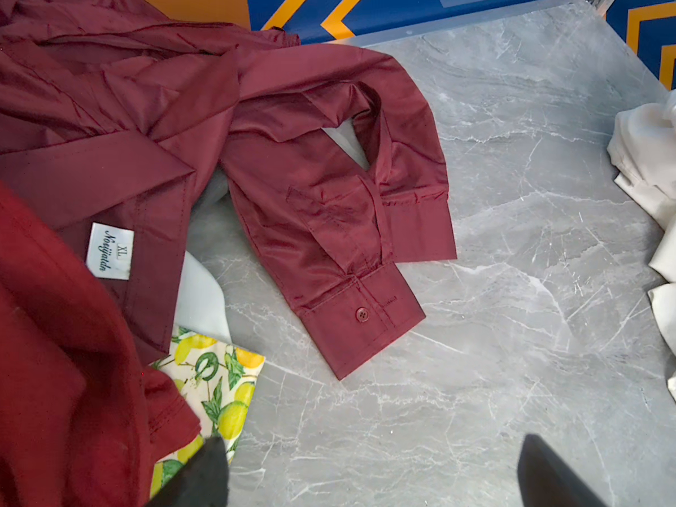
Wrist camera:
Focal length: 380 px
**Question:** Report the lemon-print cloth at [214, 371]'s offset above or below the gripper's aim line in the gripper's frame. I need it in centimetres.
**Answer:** 12.0 down

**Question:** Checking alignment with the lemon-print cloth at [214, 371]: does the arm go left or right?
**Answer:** left

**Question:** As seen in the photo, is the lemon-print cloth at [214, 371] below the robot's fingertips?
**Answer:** no

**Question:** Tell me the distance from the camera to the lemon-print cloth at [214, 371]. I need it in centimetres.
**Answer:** 28.3

